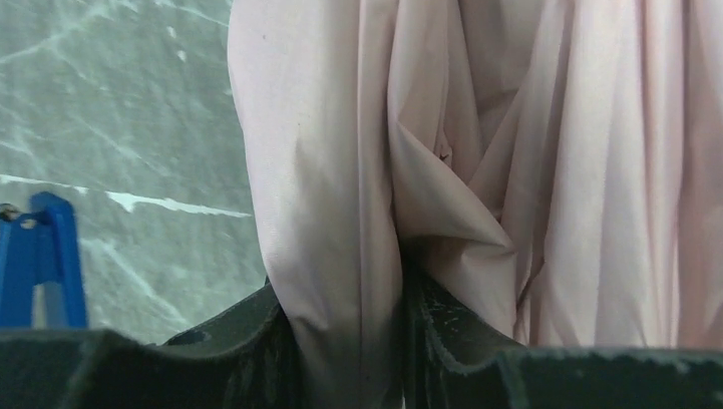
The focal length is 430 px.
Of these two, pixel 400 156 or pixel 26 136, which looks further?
pixel 26 136

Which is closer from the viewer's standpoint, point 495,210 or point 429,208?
point 429,208

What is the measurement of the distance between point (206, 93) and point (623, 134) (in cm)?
16.0

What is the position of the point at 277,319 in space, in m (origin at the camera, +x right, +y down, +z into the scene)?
(-0.017, 0.024, 0.091)

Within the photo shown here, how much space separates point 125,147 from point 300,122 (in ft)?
0.579

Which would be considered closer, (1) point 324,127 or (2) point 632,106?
(1) point 324,127

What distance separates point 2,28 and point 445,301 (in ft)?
0.954

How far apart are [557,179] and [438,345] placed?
0.067 m

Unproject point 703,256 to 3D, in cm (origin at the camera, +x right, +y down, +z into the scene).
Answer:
(9.2, 1.4, 11.1)

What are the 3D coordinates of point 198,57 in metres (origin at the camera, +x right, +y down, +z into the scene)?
(-0.069, -0.062, 0.187)

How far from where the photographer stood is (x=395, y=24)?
94mm

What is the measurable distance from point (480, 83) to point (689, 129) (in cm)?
5.5

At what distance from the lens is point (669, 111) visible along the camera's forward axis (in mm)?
105

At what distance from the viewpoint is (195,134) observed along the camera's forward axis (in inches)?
7.85

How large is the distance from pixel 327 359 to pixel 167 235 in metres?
0.163

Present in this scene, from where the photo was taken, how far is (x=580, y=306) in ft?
0.368

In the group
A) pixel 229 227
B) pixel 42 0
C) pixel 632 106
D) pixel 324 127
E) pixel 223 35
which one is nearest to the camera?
pixel 324 127

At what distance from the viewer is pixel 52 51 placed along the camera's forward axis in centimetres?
23.3

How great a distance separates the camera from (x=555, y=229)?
117mm

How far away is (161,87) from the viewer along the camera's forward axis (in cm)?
20.2

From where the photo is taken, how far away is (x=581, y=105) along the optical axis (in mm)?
111

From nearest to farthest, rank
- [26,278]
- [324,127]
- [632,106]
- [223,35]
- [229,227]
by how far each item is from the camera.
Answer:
[324,127] → [632,106] → [223,35] → [229,227] → [26,278]

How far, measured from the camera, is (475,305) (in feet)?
0.332
